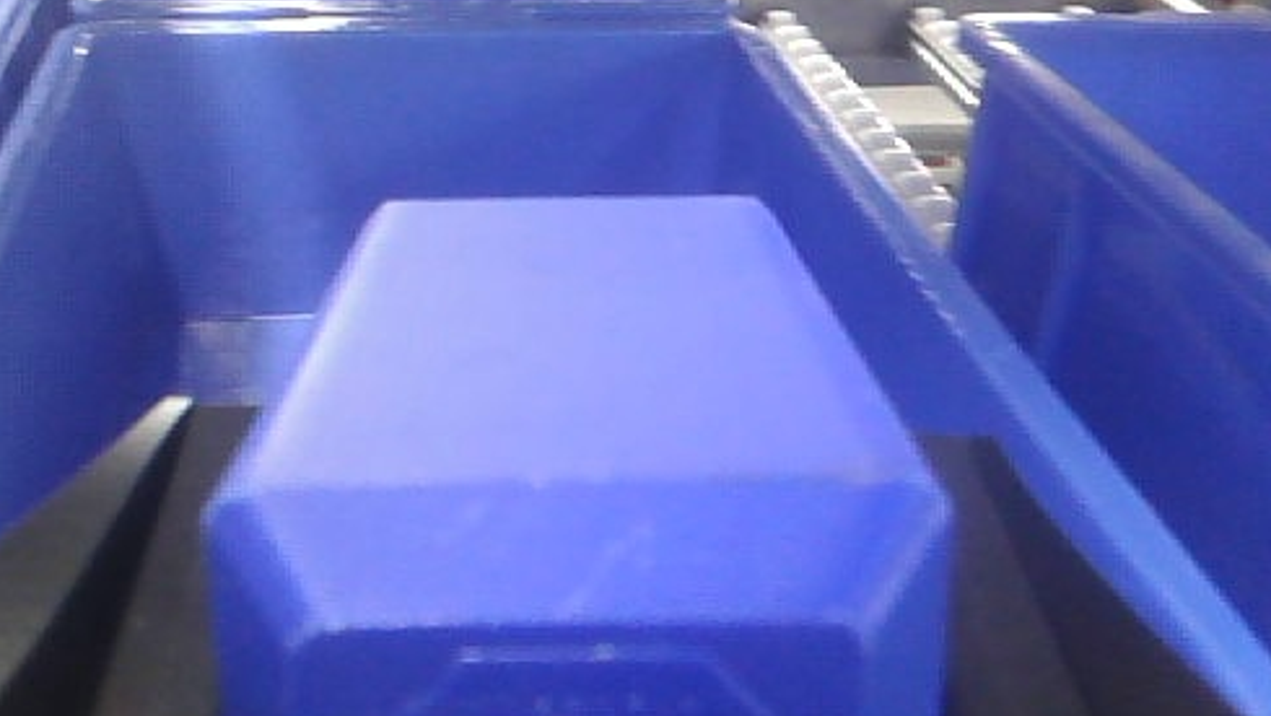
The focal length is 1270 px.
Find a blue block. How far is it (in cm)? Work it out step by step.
Pixel: (582, 509)
Opposite edges: (211, 555), (945, 555)
Size in pixels = 945 - 211 = 734 px
True size ≈ 4.3 cm
Distance from the camera = focal length * true size / size in pixels = 1270 * 4.3 / 734 = 7.4 cm
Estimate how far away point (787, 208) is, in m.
0.594
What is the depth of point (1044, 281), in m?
0.634
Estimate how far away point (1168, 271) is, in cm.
53.1
